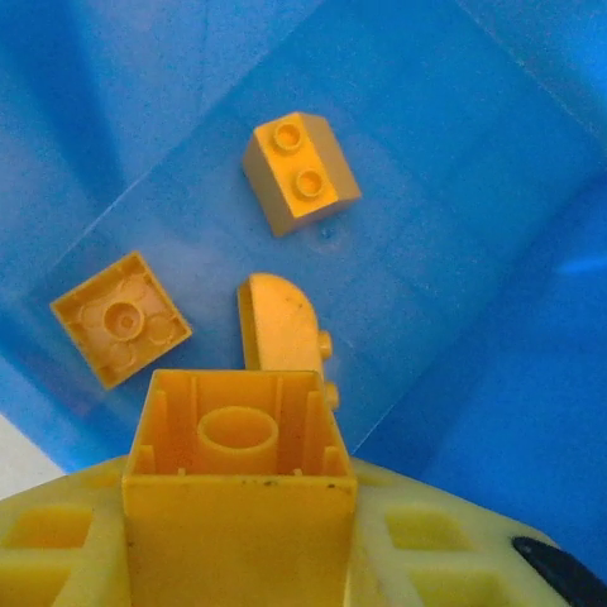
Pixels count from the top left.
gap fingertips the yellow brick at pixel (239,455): 1.8 cm
